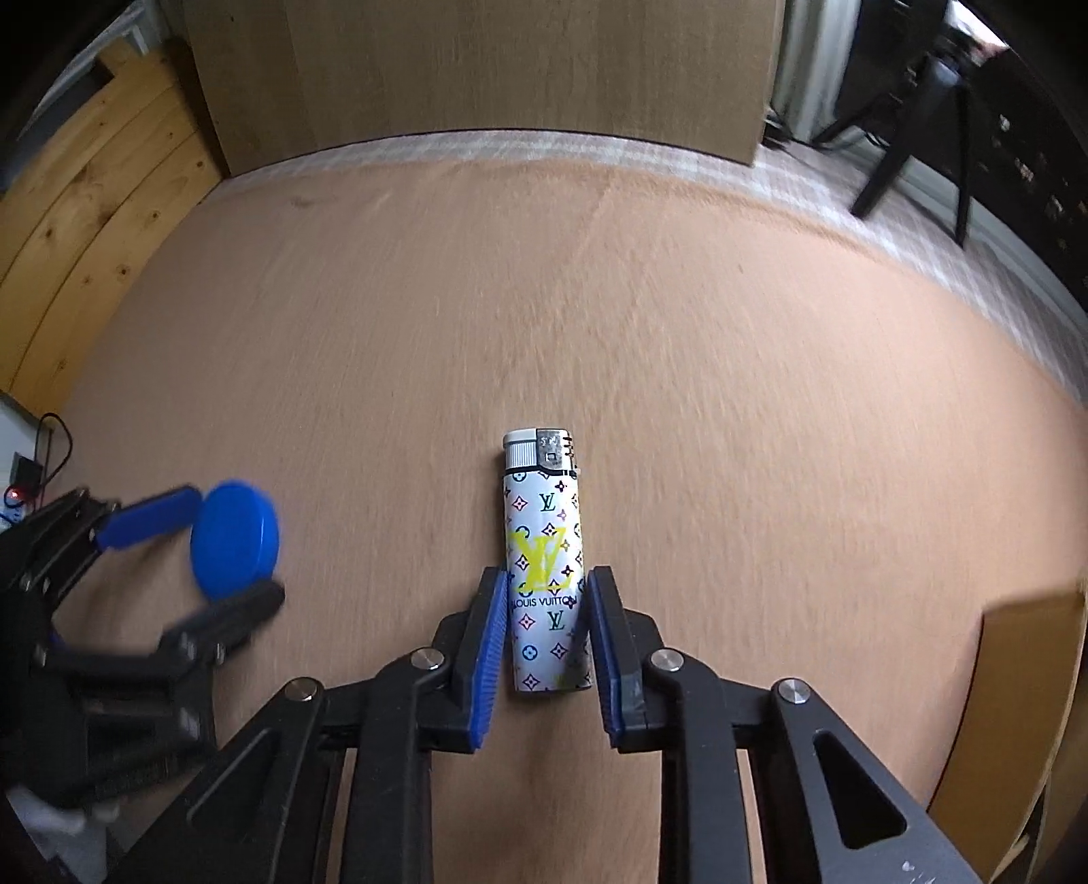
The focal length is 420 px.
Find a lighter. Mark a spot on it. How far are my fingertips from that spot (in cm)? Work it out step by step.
Where the fingertips would meet: pixel (549, 586), depth ≈ 12.9 cm
Lighter: pixel (545, 564), depth ≈ 11.9 cm
Ahead = object depth − fingertip depth = 11.9 − 12.9 = -1.0 cm
Right of the fingertips ≈ -0.1 cm
Down from the fingertips ≈ -1.0 cm
Distance = √(ahead² + right² + down²) = √((-1.0)² + (-0.1)² + (-1.0)²) = 1.4 cm
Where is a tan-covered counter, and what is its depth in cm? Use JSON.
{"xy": [613, 305], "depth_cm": 16.3}
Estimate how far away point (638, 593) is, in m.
0.125
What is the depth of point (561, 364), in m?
0.155
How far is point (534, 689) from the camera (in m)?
0.110
